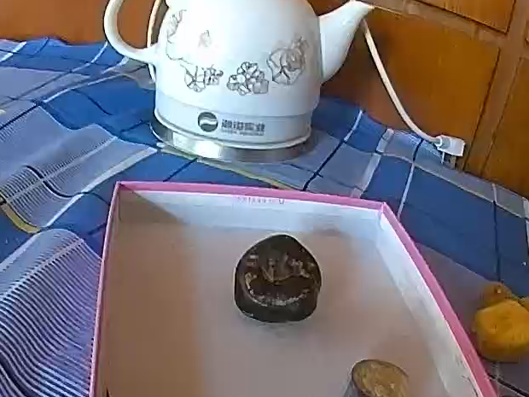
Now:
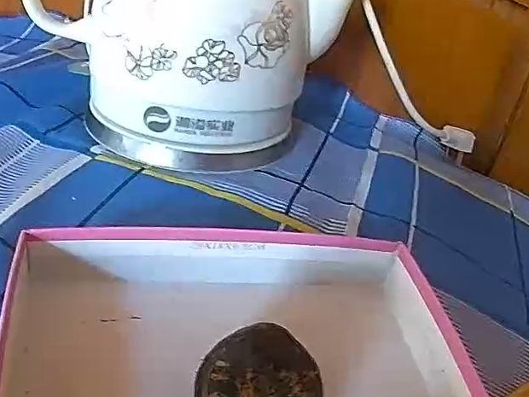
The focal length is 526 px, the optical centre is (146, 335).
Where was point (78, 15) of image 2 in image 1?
[144, 44]
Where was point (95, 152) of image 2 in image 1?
[159, 146]
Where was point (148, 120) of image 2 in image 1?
[200, 123]
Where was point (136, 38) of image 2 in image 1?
[193, 61]
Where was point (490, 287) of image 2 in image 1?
[465, 247]
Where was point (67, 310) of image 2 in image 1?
[146, 237]
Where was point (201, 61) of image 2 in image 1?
[240, 78]
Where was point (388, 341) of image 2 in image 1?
[375, 269]
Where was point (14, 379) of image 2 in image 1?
[114, 268]
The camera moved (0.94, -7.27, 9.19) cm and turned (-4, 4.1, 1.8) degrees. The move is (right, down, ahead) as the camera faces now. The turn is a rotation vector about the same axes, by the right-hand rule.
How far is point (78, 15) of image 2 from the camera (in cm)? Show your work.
Same point in image 1: (144, 44)
Lens distortion: too large to triangulate
Estimated depth ≈ 49.8 cm
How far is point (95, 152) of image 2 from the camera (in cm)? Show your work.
Same point in image 1: (159, 146)
Lens distortion: too large to triangulate
Estimated depth ≈ 33.0 cm
